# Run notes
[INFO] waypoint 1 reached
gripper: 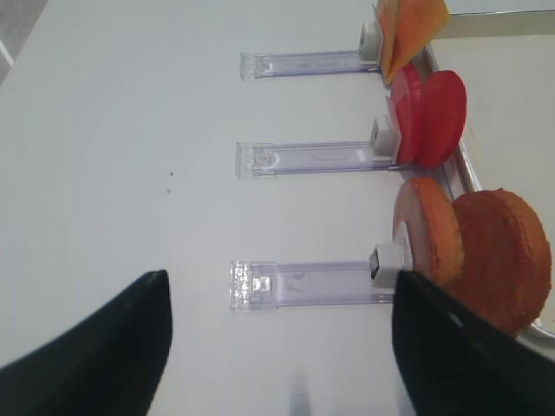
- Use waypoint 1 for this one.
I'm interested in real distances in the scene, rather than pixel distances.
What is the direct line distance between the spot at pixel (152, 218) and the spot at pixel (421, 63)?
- Roughly 32.0cm.
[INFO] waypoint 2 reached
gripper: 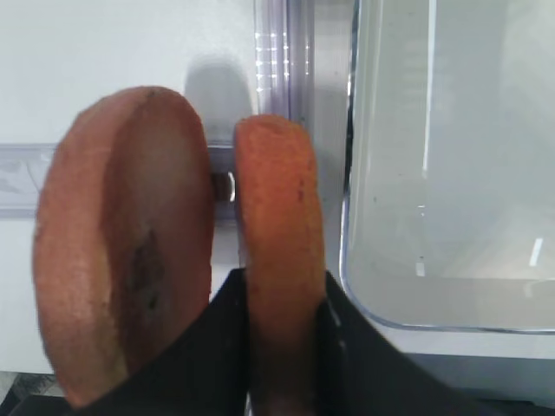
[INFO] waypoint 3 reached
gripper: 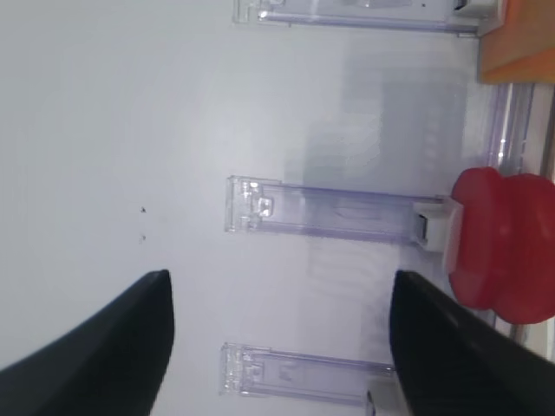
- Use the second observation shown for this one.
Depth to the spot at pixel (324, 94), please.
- 16.5cm.
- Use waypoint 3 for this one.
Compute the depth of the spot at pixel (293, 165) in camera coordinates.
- Roughly 29.5cm from the viewpoint.
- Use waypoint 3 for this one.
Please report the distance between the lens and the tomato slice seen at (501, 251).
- Depth: 21.0cm.
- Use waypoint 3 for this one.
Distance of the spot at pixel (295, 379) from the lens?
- Around 32.2cm.
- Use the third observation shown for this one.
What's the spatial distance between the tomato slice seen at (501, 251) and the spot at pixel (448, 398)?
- About 14.8cm.
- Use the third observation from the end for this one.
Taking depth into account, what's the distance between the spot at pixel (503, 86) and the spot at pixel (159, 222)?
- 37.1cm
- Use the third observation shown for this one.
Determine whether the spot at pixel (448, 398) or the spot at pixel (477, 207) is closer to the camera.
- The spot at pixel (448, 398), it seems.
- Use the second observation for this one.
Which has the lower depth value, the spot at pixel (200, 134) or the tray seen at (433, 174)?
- Pretty sure it's the spot at pixel (200, 134).
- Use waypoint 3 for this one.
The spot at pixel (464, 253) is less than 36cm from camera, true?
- Yes.
